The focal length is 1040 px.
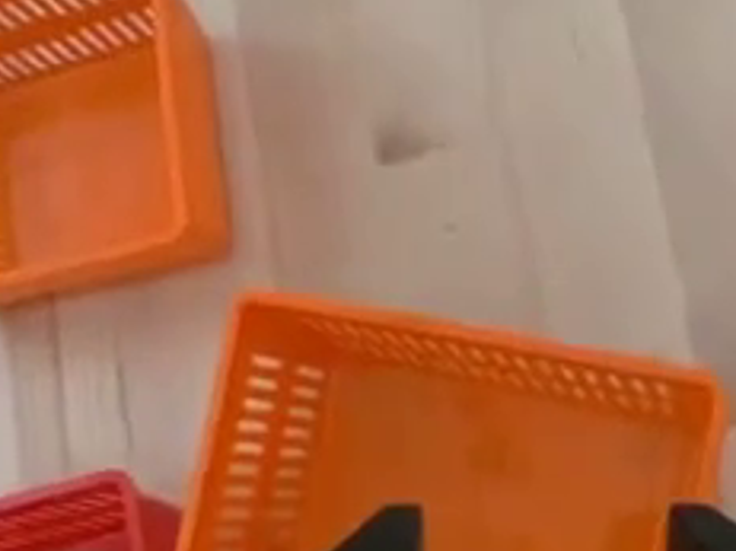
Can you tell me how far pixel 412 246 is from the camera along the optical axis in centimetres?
37.6

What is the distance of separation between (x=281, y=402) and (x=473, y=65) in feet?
0.459

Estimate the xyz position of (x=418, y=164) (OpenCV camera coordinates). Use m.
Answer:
(0.019, -0.040, 0.382)

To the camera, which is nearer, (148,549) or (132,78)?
(148,549)

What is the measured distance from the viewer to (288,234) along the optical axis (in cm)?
39.6

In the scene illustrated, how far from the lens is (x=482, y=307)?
0.362m

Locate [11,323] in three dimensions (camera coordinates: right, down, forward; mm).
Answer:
(-143, 20, 433)

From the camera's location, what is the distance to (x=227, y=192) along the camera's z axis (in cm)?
40.9

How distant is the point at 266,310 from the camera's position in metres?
0.327

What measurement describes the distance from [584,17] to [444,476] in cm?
16.9

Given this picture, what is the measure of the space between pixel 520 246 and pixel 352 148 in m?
0.076

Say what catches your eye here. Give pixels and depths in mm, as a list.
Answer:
- tilted orange basket [447,527]: 349 mm

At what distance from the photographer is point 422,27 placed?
39.3 centimetres

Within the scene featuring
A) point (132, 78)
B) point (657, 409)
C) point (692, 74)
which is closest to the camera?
point (657, 409)

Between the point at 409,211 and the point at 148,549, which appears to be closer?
the point at 148,549

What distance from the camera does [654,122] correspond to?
35.3cm

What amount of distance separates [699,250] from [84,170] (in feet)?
0.802

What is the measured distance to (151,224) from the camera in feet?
1.365
